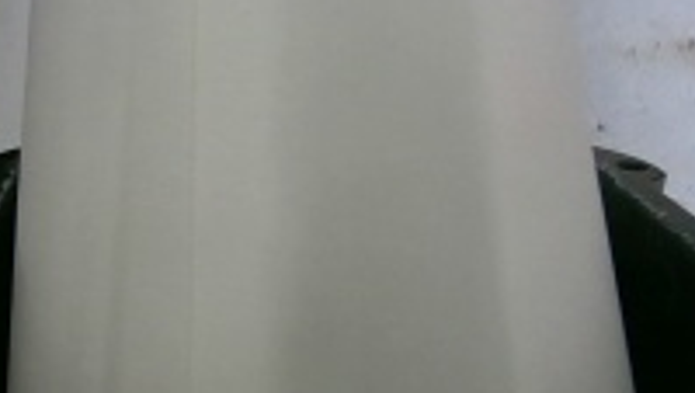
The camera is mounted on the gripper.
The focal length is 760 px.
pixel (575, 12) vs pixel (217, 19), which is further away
Pixel (575, 12).
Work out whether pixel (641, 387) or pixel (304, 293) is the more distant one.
Pixel (641, 387).
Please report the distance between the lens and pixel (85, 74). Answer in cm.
Approx. 7.4 cm.
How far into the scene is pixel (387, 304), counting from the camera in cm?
Approx. 6.8 cm.
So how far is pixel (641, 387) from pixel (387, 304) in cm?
Approx. 3.9 cm.
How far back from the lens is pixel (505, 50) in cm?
Approx. 8.0 cm.
